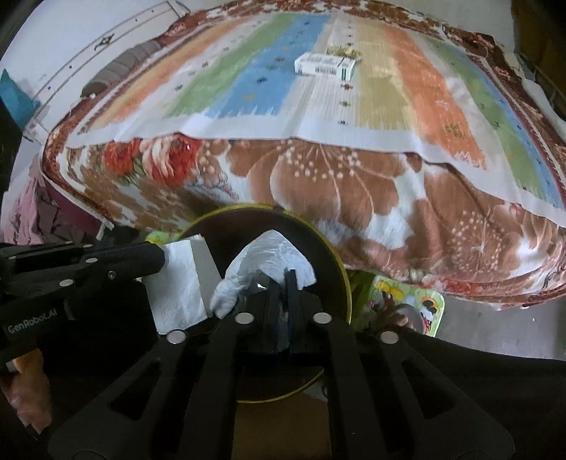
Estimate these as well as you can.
Operator: From this vantage point, how far off is the gold wrapper @ <344, 51>? Give it in cm. Tell me briefly.
Robot: That's 30.9cm.
Operator: I'm trying to figure out how much farther back the green cartoon-print stool @ <417, 305> is than the crumpled white tissue @ <268, 254>. Any idea? Give it in cm. Tell me briefly.
Robot: by 28.4cm
Operator: please estimate depth for the white carton @ <324, 65>
Give it in cm. Tell me briefly.
Robot: Its depth is about 28.8cm.
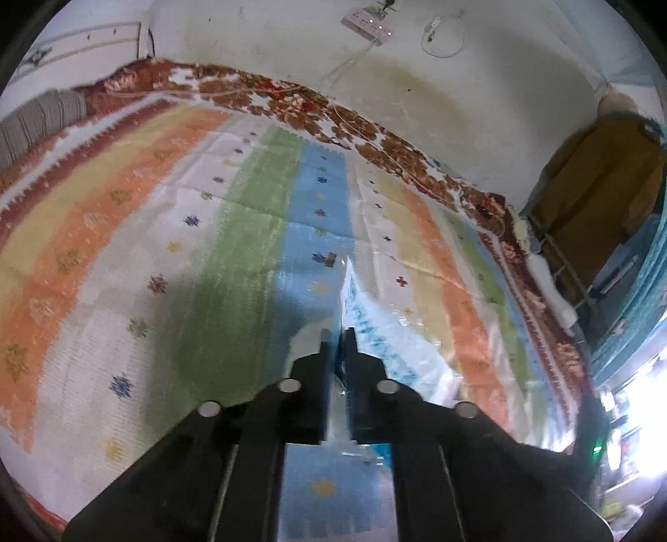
Operator: From this vantage point, how far off is the spot at pixel <355, 146>? Give it in cm. Tell me briefly.
Robot: That's 77.5cm.
Operator: I'm trying to figure out how much farther back the spot at pixel <201, 109> is than the spot at pixel <296, 396>. Any idea? Give it in cm. Tell me briefly.
Robot: by 44.6cm
Operator: please estimate depth for the striped cloth @ <187, 250>
Give it in cm. Tell me briefly.
Robot: Its depth is about 26.9cm.
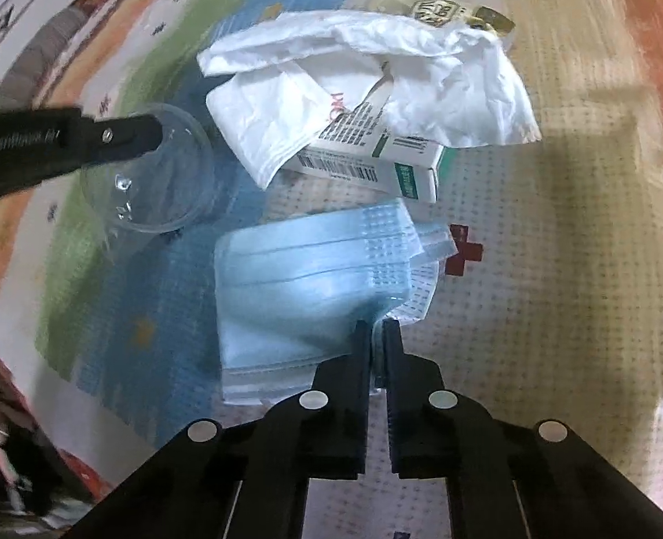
Operator: From this vantage point, how far off is the light blue face mask @ <307, 279>? Give it in cm. Tell me briefly.
Robot: That's 12.5cm.
Operator: I'm trying to figure out how much farther back the cup @ <157, 192> is than the spot at pixel <652, 84>. Any idea? Give it in cm. Tell me briefly.
Robot: by 8.3cm
Operator: please estimate depth for the yellow wrapper @ <435, 9>
Give it in cm. Tell me briefly.
Robot: Its depth is about 12.5cm.
